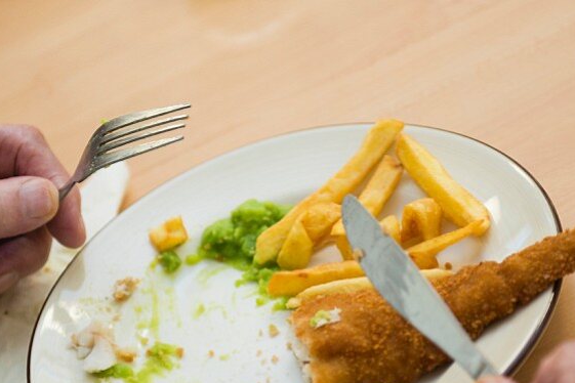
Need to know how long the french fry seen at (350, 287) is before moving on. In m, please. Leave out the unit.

0.09

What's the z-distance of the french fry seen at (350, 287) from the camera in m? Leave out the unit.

0.86

